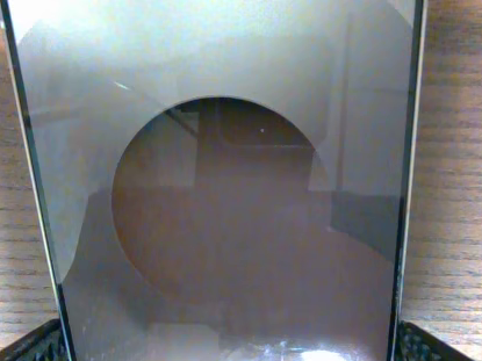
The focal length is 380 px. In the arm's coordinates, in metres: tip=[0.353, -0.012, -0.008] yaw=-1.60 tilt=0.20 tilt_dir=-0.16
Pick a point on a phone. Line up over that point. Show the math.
Phone: pixel (217, 112)
Spot straight below the gripper: (236, 343)
Offset right in the image ≈ -0.005 m
Offset up in the image ≈ 0.057 m
Image right, in the arm's axes = (cos(yaw), sin(yaw)) = (cos(-1.60), sin(-1.60)) = (-0.029, -1.000)
Image up, in the arm's axes = (-sin(yaw), cos(yaw)) = (1.000, -0.029)
Move = offset right × image right + offset up × image up = -0.005 × (-0.029, -1.000) + 0.057 × (1.000, -0.029) = (0.057, 0.003) m
Goal = tip + move = (0.353, -0.012) + (0.057, 0.003) = (0.410, -0.009) m
Length of the move = √(0.057² + 0.003²) = 0.057 m
Lined up before moving (within 0.02 m)? 0.057 ≥ 0.02, so no
